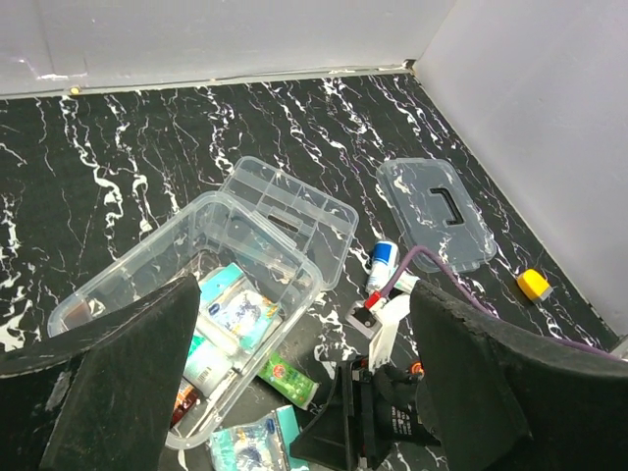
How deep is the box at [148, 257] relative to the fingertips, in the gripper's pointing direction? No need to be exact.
That'd be 15cm.
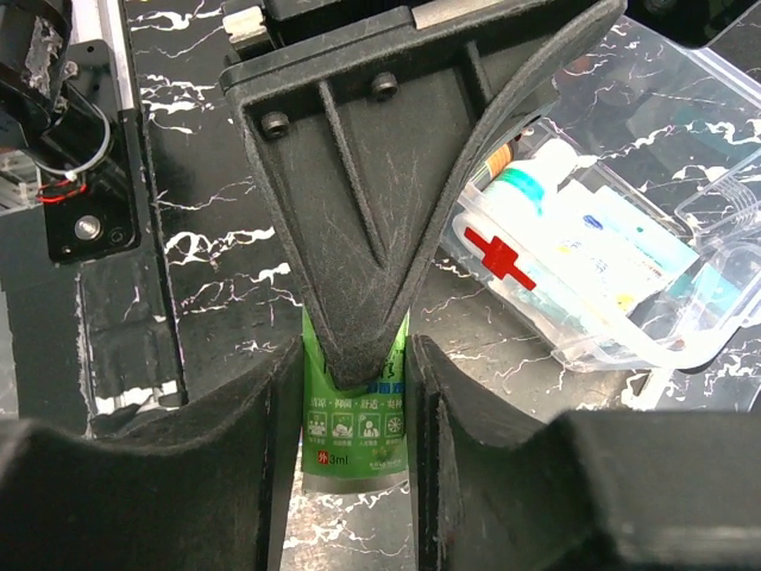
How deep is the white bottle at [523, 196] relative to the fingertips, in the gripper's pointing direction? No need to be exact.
That'd be 17cm.
